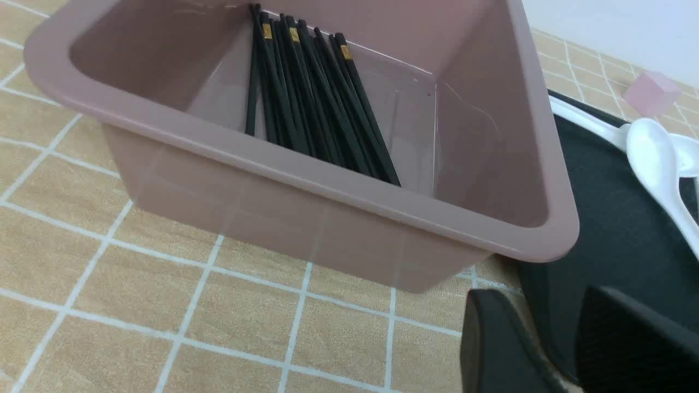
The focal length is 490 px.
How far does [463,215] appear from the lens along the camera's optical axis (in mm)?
184

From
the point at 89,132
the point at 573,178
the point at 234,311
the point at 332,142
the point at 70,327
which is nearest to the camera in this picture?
the point at 70,327

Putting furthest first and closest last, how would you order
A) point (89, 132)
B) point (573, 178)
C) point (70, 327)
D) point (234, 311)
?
point (573, 178), point (89, 132), point (234, 311), point (70, 327)

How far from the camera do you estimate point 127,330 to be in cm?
20.9

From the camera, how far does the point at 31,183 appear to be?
0.241 metres

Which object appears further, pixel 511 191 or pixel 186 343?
pixel 511 191

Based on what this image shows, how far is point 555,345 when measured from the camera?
10.37 inches

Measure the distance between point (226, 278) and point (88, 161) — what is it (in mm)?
99

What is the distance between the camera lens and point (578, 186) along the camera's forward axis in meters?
0.376

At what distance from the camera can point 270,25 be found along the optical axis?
0.393 meters

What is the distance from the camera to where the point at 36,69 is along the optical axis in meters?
0.164

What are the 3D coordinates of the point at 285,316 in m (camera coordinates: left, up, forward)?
(0.032, -0.055, 0.236)

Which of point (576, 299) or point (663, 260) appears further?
point (663, 260)

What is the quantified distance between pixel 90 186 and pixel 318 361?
0.144m

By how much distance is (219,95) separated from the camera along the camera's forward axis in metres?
0.330

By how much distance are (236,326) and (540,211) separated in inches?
5.65

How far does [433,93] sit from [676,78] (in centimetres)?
38.8

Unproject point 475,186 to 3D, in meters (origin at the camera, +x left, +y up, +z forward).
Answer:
(-0.070, 0.009, 0.280)

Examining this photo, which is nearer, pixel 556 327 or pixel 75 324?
pixel 75 324

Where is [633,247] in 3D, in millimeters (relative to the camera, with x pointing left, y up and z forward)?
(-197, -31, 347)

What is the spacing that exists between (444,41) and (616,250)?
0.210 meters

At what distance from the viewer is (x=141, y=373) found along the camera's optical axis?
0.655 ft

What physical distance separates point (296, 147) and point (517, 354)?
23.3 cm
